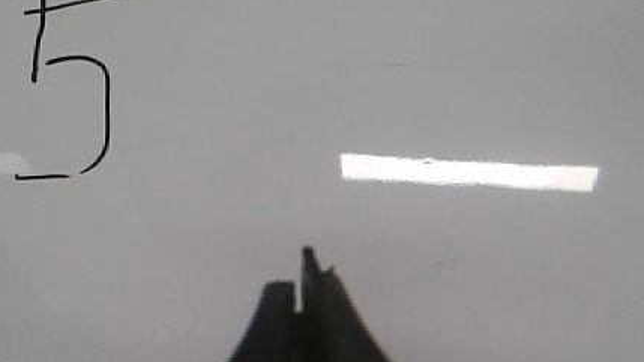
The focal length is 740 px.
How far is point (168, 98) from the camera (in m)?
0.39
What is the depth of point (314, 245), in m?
0.37
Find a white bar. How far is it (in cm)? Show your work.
Pixel: (425, 171)
Endpoints: (340, 166), (595, 179)
Apparent size = √((595 − 340)² + (179 − 166)²) = 255 px
Real size ≈ 12.2 cm
Distance = focal length × real size ÷ apparent size = 740 × 12.2 ÷ 255 = 35.4 cm
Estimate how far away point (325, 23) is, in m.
0.39
